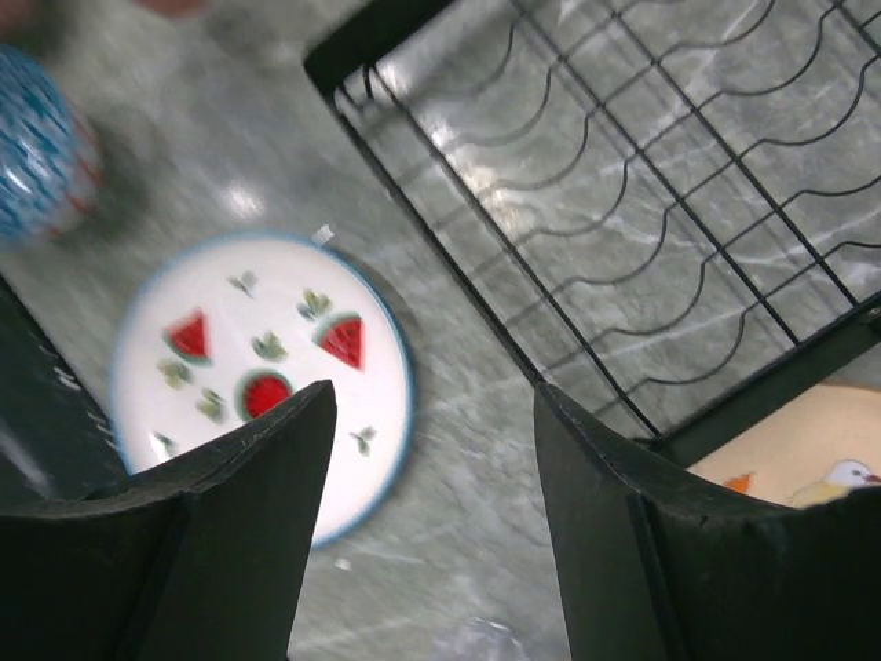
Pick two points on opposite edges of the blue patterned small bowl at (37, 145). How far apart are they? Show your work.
True span ~ 10.3 cm
Edges: (37, 65), (37, 236)
Apparent span = 236 - 65 = 171 px
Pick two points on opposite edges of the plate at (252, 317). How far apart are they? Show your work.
True span ~ 20.3 cm
Edges: (127, 319), (408, 432)
Apparent span = sqrt((408 - 127)**2 + (432 - 319)**2) = 303 px
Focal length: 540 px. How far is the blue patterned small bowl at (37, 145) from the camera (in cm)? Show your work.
Distance from the camera = focal length * true span / apparent span = 540 * 10.3 / 171 = 32.5 cm
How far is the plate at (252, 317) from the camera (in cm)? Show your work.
Distance from the camera = focal length * true span / apparent span = 540 * 20.3 / 303 = 36.2 cm
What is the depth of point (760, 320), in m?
0.316
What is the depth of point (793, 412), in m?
0.294
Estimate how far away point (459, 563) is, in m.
0.345
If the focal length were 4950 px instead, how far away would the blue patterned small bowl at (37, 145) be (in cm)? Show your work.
Distance from the camera = focal length * true span / apparent span = 4950 * 10.3 / 171 = 298.2 cm
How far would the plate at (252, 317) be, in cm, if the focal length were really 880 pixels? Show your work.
Distance from the camera = focal length * true span / apparent span = 880 * 20.3 / 303 = 59.0 cm
